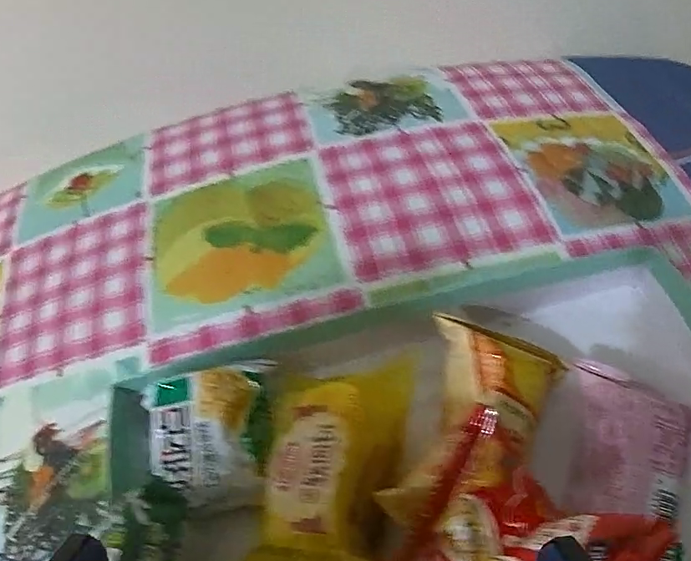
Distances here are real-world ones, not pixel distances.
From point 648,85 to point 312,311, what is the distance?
1.304 feet

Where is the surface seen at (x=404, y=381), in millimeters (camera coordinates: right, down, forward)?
(23, 39, 199)

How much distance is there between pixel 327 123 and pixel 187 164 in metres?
0.108

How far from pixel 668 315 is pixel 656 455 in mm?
105

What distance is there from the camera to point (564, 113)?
0.369 meters

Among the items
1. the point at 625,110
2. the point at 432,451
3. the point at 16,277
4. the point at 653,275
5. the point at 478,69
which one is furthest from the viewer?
the point at 478,69

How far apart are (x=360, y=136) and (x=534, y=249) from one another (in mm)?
150

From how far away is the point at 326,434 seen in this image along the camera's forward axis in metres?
0.178

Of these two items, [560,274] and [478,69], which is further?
[478,69]

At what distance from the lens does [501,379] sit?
7.41 inches

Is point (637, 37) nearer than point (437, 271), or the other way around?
point (437, 271)

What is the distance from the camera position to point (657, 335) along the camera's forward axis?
0.239m

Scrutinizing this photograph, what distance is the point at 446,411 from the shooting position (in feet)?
0.658

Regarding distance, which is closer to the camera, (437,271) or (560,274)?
(560,274)

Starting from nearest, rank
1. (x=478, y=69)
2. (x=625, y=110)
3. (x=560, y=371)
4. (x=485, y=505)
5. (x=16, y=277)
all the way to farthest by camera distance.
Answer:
(x=485, y=505) < (x=560, y=371) < (x=16, y=277) < (x=625, y=110) < (x=478, y=69)

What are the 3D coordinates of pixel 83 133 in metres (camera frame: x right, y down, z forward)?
(-0.221, -0.137, 0.394)

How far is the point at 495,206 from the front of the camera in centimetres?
30.9

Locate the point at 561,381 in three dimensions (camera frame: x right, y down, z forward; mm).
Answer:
(99, 42, 217)

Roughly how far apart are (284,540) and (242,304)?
15.2cm

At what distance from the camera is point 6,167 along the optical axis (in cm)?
38.8

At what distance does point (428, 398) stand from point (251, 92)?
0.995 feet

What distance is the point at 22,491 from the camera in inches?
9.03

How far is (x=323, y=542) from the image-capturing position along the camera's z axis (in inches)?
6.01
